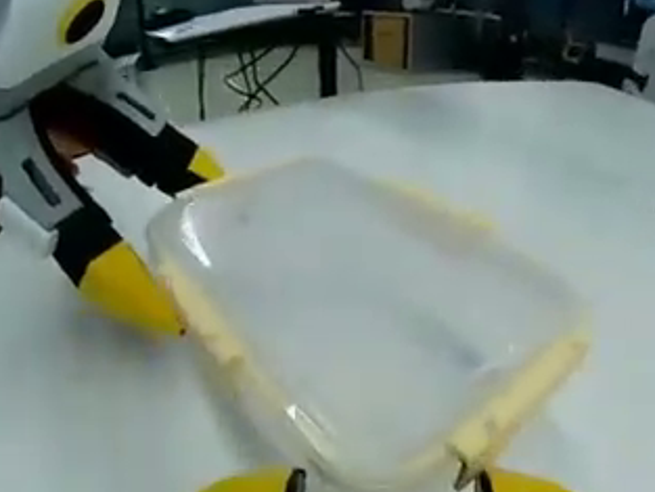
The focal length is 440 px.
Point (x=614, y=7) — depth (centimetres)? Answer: 366.9 centimetres
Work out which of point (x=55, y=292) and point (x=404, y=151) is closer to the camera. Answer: point (x=55, y=292)
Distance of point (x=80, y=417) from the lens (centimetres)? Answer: 18.8 centimetres
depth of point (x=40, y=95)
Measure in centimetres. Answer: 17.6 centimetres
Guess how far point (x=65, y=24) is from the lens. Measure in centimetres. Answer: 14.5 centimetres
